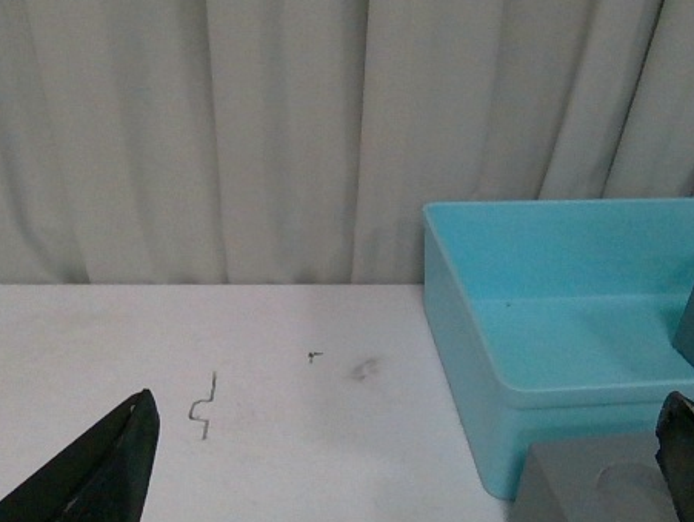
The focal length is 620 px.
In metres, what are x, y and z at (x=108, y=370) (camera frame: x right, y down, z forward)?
(-0.193, 0.088, 0.491)

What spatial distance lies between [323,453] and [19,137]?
36.1 cm

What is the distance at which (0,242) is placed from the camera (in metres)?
0.560

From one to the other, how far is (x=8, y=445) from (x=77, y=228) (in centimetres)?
20.3

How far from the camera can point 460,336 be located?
420 mm

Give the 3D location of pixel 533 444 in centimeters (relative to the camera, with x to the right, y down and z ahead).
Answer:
(10.0, 9.8, 32.7)

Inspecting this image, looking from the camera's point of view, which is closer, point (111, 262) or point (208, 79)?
point (208, 79)

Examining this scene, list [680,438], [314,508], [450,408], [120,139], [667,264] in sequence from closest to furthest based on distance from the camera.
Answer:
[680,438]
[314,508]
[450,408]
[120,139]
[667,264]

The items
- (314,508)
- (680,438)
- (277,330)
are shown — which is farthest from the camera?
(277,330)

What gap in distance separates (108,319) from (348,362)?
0.223 metres

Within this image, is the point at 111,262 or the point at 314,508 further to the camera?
the point at 111,262

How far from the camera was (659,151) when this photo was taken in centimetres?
53.2

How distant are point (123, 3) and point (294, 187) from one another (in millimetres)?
194

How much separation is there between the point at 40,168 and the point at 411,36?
0.331 metres

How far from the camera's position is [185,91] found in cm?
49.0

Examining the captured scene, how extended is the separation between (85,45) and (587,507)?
1.457 feet

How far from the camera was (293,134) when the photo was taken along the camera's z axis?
1.675ft

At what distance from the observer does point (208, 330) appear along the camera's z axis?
53.7 centimetres

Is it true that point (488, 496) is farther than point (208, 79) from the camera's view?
No

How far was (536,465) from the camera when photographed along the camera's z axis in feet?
1.050

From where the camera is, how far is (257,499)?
38.8cm

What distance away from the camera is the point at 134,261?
580mm

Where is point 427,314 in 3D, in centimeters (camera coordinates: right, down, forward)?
(7.1, 4.8, 54.5)
